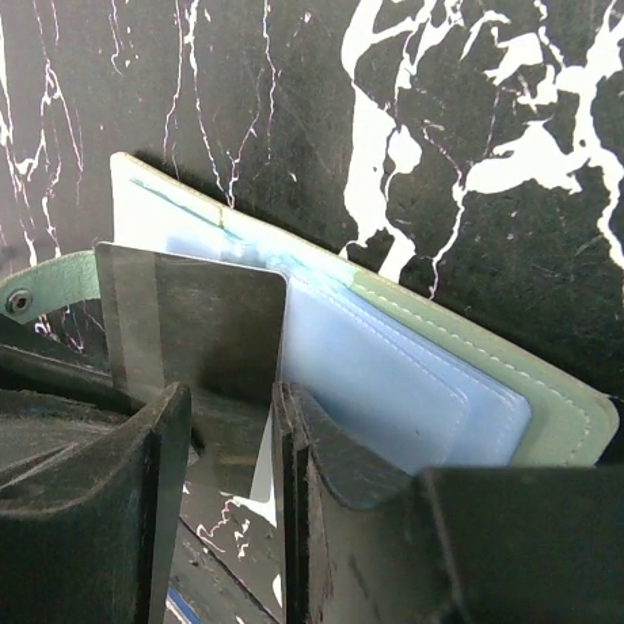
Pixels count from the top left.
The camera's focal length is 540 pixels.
Input: Fingertips: closer than 0.4 inches to the dark grey card located at x=194, y=322? (yes/no)
Output: No.
